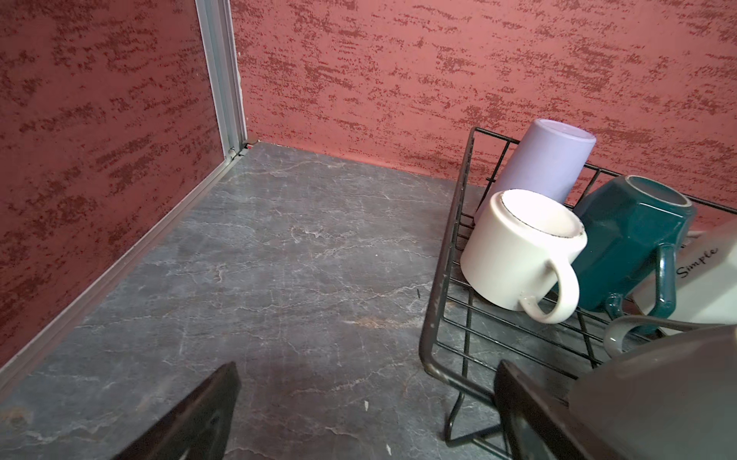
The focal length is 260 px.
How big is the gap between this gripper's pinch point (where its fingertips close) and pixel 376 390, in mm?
131

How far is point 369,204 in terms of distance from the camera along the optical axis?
38.4 cm

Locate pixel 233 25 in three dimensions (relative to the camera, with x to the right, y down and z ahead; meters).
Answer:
(-0.203, -0.293, 0.398)

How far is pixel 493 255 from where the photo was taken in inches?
9.26

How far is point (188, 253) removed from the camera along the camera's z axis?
27.1cm

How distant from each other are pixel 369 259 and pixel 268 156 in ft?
0.856

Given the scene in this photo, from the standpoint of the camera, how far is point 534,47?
37.3 centimetres

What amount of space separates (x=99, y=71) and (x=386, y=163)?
0.398m

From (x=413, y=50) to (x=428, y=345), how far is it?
413 mm

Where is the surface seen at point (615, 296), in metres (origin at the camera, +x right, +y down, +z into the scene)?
(0.235, 0.060, 0.243)

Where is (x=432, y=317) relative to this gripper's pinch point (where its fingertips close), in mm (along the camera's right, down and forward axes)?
(31, -13, 23)

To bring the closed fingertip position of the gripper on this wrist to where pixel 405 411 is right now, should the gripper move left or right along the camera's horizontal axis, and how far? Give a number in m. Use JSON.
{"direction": "right", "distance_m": 0.032}

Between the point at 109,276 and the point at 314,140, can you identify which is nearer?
the point at 109,276

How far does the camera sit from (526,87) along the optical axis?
15.87 inches

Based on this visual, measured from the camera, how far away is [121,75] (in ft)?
0.898

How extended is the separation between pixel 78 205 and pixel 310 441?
30.1 cm

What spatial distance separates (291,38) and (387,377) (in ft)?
1.484

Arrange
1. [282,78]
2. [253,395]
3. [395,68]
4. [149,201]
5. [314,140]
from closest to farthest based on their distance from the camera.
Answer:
[253,395]
[149,201]
[395,68]
[282,78]
[314,140]

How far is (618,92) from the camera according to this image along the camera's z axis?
39.4 cm

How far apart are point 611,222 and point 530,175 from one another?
7.9 cm

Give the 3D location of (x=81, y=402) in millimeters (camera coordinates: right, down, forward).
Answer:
(-189, 109, 172)

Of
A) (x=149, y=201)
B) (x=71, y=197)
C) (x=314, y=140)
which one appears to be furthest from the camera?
(x=314, y=140)

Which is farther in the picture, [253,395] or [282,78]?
[282,78]

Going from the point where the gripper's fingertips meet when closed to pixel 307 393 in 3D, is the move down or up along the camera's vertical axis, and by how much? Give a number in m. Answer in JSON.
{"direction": "down", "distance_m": 0.066}

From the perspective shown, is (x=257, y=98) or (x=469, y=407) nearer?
(x=469, y=407)

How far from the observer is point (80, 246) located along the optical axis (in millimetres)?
262

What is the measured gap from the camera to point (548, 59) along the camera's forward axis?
37.8cm
